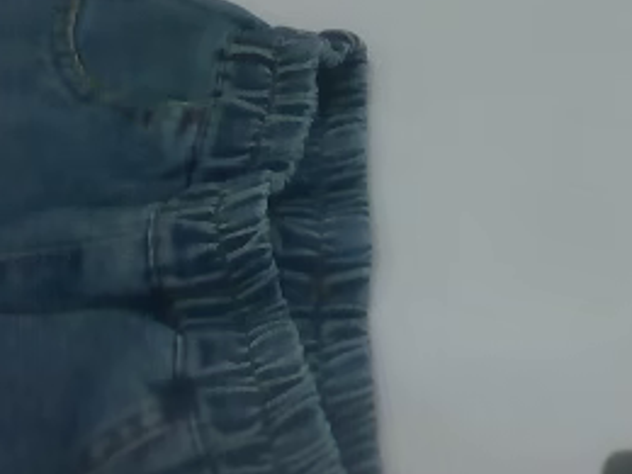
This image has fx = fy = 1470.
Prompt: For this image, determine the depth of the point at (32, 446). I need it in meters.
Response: Looks like 0.490 m.

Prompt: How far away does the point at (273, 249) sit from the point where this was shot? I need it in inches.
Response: Its depth is about 20.9 in.

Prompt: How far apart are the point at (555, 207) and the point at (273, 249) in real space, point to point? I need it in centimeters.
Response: Roughly 10.3 cm.

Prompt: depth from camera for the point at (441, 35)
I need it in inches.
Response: About 23.6 in.

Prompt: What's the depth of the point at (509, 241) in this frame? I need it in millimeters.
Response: That's 528 mm.

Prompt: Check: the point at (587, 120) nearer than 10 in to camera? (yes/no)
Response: no

